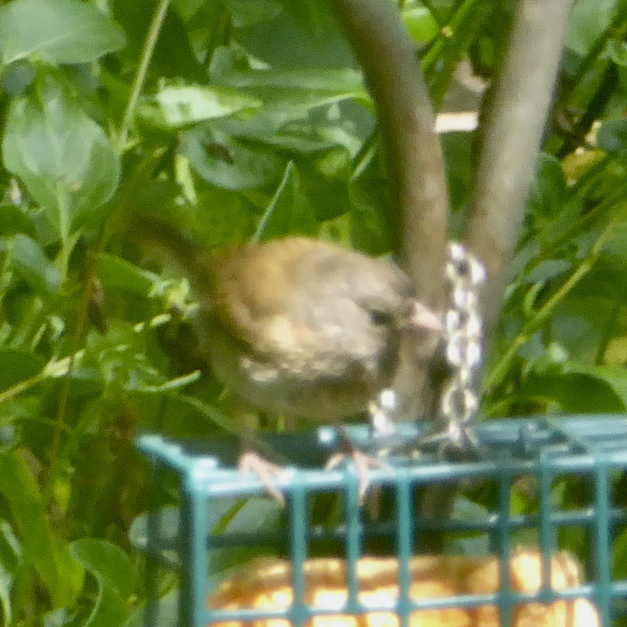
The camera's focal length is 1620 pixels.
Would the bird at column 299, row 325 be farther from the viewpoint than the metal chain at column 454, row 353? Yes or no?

yes

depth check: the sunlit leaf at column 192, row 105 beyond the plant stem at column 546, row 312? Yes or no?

no

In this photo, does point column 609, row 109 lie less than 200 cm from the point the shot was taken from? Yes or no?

yes

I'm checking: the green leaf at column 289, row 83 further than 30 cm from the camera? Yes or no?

yes

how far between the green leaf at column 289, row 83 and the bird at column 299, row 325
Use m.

0.109 m

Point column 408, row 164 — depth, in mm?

625 mm

